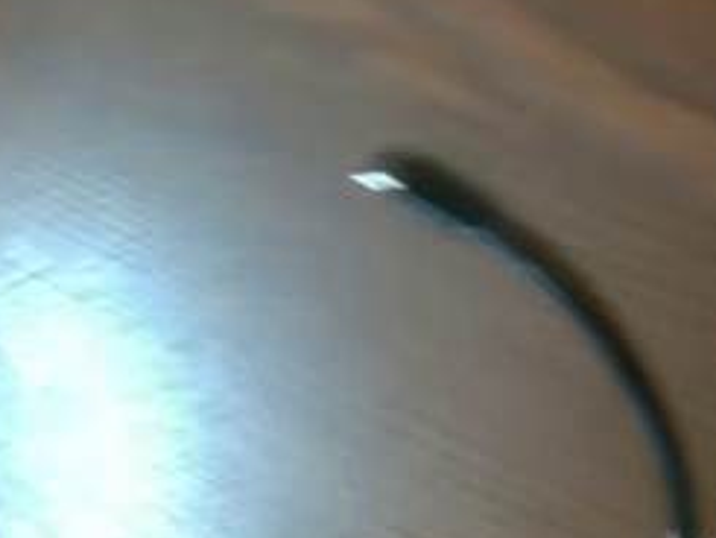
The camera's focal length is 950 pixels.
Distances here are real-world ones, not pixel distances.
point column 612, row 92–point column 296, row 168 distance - 76 millimeters
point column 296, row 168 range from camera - 249 millimeters
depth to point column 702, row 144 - 243 millimeters
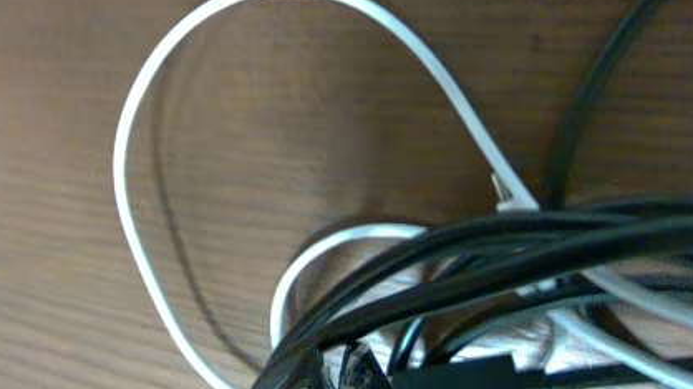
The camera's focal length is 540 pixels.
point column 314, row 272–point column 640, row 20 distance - 99 millimeters
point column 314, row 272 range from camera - 149 millimeters
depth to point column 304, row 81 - 145 millimeters
